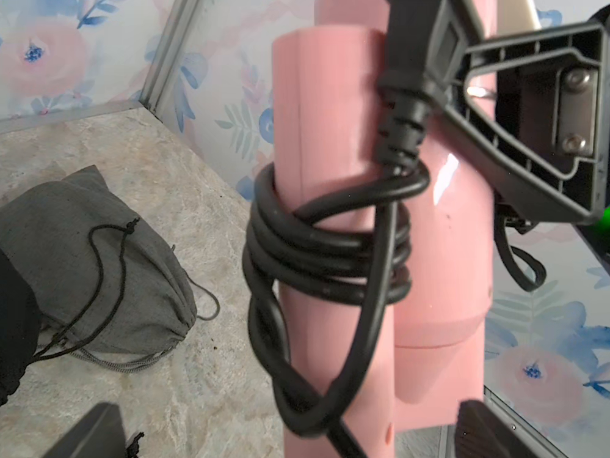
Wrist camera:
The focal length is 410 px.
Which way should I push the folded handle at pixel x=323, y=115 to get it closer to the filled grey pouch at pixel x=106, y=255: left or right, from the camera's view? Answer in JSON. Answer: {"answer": "left"}
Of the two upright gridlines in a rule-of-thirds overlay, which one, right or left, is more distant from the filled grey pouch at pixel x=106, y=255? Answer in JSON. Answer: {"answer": "right"}
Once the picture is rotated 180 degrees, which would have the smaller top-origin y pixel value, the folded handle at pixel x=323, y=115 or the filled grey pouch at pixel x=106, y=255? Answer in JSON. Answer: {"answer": "the filled grey pouch"}
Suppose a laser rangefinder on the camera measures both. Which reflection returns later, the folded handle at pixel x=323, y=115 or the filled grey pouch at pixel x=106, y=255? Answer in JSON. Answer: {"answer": "the filled grey pouch"}
